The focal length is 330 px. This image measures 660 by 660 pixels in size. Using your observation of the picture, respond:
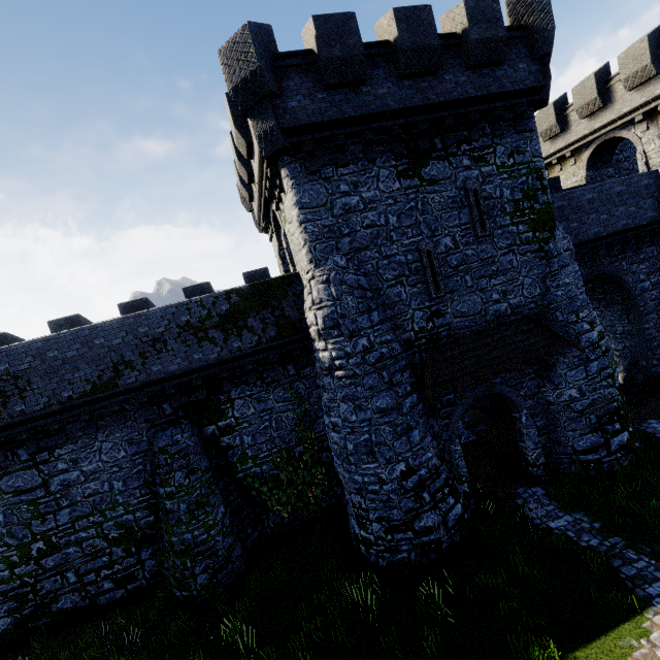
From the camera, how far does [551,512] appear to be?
11305 mm

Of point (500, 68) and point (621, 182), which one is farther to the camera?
point (621, 182)

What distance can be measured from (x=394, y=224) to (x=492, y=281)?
170 inches

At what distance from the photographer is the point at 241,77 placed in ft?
31.2

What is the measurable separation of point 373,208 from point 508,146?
5858 millimetres

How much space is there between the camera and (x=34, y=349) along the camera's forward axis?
11375 mm

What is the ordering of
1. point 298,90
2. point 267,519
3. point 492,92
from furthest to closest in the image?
point 267,519 → point 492,92 → point 298,90

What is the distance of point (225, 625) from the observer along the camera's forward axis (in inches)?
402

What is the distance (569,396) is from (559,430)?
147 cm

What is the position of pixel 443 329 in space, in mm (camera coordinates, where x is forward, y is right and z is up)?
(11891, 4106, 19)

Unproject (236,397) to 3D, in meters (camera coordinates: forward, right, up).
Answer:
(13.42, -3.80, -2.75)

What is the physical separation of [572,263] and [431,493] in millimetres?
10315

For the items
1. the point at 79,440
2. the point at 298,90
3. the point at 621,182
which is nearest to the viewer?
the point at 298,90

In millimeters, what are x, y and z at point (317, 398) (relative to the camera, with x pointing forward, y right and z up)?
(14156, -553, -2942)

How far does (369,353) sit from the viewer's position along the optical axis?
10633 millimetres

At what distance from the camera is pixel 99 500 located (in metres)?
12.5

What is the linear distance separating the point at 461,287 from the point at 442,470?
6.54m

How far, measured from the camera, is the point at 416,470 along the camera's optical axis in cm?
1069

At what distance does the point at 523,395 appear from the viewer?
41.9 ft

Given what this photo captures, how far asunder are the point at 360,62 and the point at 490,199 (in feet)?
20.7

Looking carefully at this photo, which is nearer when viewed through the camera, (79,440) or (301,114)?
(301,114)

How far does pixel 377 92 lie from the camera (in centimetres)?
1048
